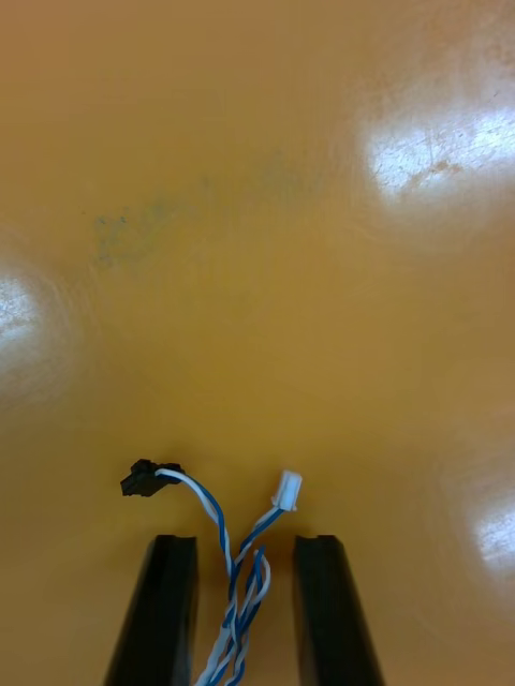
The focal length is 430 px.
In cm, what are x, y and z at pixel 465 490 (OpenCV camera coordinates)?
(5.6, 3.8, 10.9)

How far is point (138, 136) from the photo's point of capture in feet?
0.312

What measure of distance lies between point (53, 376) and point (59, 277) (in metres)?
0.024

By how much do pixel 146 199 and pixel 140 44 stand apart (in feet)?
0.110

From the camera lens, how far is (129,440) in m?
0.105

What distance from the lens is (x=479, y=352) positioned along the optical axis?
0.104 metres

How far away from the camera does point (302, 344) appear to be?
103 mm

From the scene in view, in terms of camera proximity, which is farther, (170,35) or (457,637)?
(457,637)

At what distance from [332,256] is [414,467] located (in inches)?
2.27

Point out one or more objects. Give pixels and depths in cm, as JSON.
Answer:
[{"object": "black plug", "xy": [143, 479], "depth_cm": 10.0}, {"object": "white plug", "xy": [287, 491], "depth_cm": 10.4}]

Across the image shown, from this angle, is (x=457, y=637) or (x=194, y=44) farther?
(x=457, y=637)

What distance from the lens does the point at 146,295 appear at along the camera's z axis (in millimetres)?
100

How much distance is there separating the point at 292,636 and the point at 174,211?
11.4cm

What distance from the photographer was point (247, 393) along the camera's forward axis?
10.4 centimetres

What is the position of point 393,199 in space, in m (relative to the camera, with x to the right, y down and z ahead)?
(0.034, -0.033, 0.098)

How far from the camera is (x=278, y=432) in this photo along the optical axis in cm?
10.6

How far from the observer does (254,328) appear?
4.01 inches
